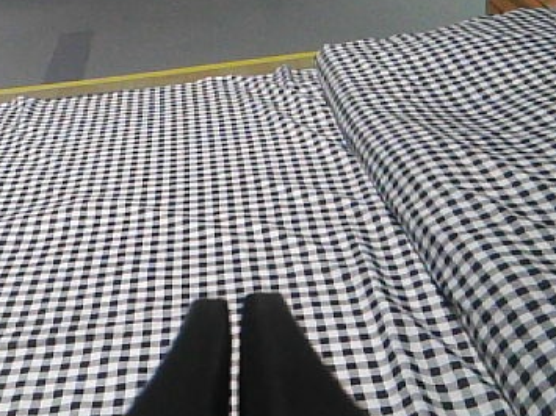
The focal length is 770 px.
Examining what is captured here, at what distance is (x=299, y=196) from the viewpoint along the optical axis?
108.9 cm

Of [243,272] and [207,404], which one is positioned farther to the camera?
[243,272]

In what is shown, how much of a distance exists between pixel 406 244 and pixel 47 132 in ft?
2.406

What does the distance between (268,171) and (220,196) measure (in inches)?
4.00

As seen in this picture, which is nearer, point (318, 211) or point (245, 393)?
point (245, 393)

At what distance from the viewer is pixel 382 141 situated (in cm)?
108.1

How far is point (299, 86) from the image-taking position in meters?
1.494

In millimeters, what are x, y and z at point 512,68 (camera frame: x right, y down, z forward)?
(379, -228, 1273)

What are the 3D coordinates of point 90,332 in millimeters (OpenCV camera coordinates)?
(-204, 135, 845)

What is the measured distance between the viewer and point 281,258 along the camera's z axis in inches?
36.50

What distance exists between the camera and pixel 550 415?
2.146ft

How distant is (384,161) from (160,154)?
1.264 ft

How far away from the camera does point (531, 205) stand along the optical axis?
87.4 cm

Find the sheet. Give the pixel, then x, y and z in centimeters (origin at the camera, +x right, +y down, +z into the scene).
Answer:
(66,221), at (-29.2, 1.9, 106.3)

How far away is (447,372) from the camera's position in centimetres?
75.5

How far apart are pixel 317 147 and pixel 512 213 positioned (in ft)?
1.403

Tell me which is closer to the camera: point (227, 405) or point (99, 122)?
point (227, 405)

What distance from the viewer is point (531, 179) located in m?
0.925
